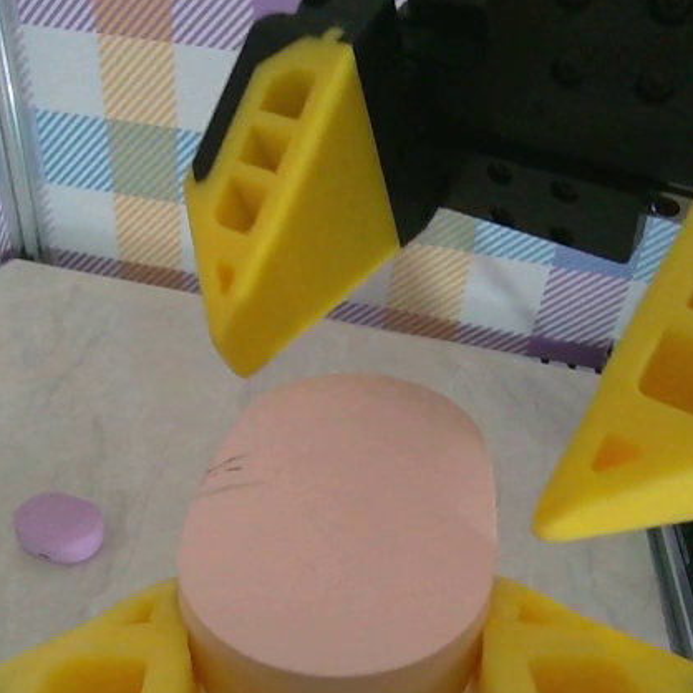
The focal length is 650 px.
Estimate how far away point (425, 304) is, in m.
0.782
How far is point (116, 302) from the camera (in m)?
0.722
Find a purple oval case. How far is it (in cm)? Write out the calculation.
Position in the image: (60, 528)
Edge pixels: (15, 512), (101, 541)
Span in the image = √((101 − 15)² + (541 − 512)²) = 91 px
Physical span ≈ 6.1 cm
Distance from the camera = focal length × physical span / span in the image = 650 × 6.1 / 91 = 43.6 cm
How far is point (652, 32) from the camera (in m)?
0.110
